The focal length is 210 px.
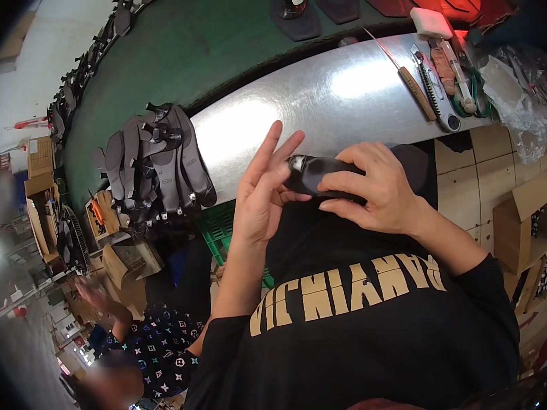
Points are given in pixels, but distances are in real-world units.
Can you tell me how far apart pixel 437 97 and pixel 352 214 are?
0.251 meters

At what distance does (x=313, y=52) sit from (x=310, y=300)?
0.387 m

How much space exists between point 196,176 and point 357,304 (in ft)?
1.219

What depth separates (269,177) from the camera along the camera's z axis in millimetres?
227

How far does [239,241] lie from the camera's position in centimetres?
26.2

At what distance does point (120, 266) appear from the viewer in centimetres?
65.2

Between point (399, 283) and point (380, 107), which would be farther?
point (380, 107)

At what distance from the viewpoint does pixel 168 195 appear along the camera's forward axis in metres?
0.421

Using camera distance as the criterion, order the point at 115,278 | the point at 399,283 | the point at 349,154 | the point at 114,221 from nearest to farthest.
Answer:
the point at 399,283
the point at 349,154
the point at 114,221
the point at 115,278

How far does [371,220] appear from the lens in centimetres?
22.3

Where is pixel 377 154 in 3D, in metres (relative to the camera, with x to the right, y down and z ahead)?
(0.114, -0.055, 0.205)

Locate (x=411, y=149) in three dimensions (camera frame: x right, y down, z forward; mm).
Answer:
(215, -88, 269)

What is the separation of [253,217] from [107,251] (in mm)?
835

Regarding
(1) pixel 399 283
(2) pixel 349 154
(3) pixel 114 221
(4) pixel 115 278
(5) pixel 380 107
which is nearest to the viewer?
(1) pixel 399 283

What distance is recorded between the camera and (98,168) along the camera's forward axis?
62.0 centimetres

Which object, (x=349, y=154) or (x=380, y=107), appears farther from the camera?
(x=380, y=107)

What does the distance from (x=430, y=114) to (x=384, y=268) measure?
25.5 centimetres

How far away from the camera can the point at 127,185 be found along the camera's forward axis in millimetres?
422

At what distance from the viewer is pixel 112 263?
26.21 inches

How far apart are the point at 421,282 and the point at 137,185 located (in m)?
0.573

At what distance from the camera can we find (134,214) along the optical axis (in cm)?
41.5

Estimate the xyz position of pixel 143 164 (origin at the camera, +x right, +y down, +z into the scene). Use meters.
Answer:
(-0.311, -0.096, 0.423)

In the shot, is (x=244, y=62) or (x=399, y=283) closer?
(x=399, y=283)
